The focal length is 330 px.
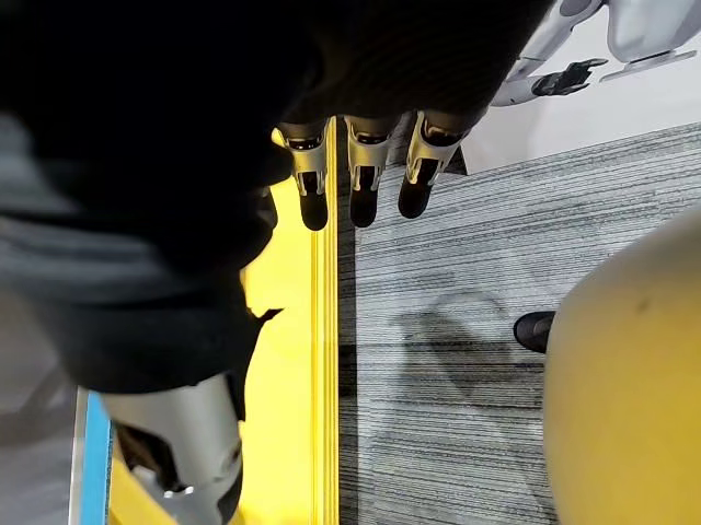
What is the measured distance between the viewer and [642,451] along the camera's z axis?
107 millimetres

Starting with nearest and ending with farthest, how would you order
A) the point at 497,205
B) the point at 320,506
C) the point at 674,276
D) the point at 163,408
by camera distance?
the point at 163,408, the point at 674,276, the point at 320,506, the point at 497,205

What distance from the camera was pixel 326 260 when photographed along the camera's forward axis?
435 millimetres

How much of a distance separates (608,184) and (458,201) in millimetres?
190

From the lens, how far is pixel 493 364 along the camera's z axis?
0.469 m

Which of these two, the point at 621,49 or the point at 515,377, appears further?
the point at 515,377

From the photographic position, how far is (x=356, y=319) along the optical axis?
56.8 cm

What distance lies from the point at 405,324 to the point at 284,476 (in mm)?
271

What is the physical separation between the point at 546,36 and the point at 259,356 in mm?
432

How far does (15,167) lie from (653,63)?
1.473 ft

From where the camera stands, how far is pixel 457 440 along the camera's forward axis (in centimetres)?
47.5

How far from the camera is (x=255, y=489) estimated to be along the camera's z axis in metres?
0.401

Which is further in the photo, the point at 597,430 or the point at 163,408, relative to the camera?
the point at 597,430

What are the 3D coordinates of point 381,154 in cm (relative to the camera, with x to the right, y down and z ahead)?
(1.6, -4.8, 13.1)

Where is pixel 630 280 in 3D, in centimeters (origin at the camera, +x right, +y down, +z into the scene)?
(11.4, 0.2, 13.0)

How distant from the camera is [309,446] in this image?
1.277ft

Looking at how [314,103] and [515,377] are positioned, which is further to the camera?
[515,377]

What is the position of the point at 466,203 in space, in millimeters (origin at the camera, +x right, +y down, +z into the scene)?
(193, -111, 512)

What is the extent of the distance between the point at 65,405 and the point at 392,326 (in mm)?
715

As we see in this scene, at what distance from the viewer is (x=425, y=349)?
51.1 cm

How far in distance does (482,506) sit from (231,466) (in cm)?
51.7

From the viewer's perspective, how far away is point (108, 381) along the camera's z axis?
54 millimetres

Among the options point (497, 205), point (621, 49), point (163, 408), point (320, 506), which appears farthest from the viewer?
point (497, 205)
